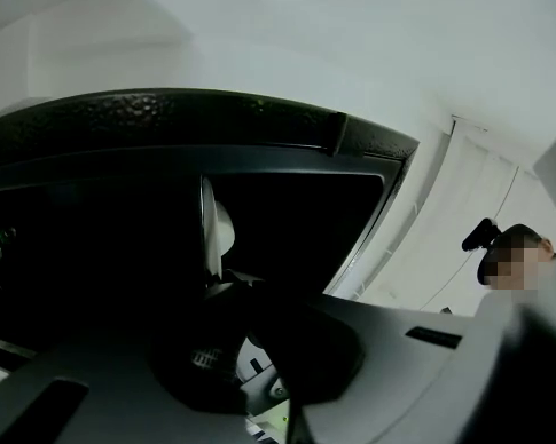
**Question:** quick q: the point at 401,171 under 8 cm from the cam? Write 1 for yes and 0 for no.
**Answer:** 0

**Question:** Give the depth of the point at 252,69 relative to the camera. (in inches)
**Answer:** About 13.8 in.

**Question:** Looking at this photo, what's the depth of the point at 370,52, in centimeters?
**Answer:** About 42.2 cm.

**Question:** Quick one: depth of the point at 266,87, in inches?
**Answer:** About 15.6 in.

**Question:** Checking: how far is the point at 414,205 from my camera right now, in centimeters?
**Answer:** About 136.8 cm.

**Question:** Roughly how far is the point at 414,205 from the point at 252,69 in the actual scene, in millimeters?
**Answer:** About 1663 mm.

